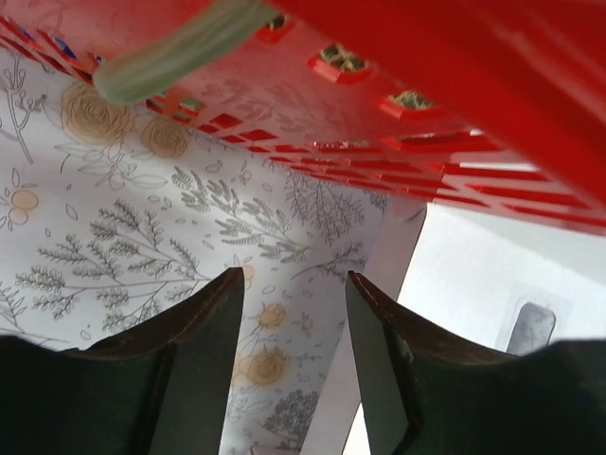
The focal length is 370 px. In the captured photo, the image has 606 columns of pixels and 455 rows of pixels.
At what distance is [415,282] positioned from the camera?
23.9 cm

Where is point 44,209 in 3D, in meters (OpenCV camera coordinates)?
(-0.147, -0.012, 0.215)

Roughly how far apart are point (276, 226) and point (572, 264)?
24.0cm

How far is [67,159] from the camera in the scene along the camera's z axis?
0.710 feet

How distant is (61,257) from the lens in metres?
0.22

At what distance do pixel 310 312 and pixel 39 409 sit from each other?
0.826 ft

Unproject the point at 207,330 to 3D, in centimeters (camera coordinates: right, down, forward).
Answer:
(-2.2, 2.5, 9.2)

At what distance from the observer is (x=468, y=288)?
0.841 feet

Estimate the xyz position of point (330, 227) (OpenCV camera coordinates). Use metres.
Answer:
(0.027, -0.002, 0.281)

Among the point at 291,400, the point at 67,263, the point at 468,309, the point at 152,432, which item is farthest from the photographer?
the point at 291,400

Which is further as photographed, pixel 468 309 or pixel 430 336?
pixel 468 309

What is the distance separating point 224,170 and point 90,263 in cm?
10.2

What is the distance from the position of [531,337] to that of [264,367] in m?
0.21

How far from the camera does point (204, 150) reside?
0.796ft

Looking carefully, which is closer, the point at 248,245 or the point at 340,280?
the point at 248,245

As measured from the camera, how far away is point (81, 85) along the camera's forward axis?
0.704 feet

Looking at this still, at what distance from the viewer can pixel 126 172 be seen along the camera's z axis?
228 millimetres

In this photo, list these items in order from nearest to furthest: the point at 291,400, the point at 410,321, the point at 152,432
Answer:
the point at 152,432 → the point at 410,321 → the point at 291,400

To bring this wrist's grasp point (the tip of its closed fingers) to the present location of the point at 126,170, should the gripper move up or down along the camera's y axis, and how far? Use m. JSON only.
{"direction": "up", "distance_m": 0.055}

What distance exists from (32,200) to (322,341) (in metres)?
0.22

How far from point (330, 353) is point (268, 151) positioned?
16.6 cm

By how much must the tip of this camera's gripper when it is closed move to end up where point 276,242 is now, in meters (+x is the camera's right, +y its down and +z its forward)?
(-0.013, -0.010, 0.117)

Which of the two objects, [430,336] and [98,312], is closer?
[430,336]

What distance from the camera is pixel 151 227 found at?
0.777 ft

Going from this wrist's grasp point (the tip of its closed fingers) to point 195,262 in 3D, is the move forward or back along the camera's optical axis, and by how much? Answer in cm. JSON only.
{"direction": "forward", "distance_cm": 9.9}

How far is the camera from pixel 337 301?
0.29 meters

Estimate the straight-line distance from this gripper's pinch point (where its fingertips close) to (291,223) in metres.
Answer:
0.12
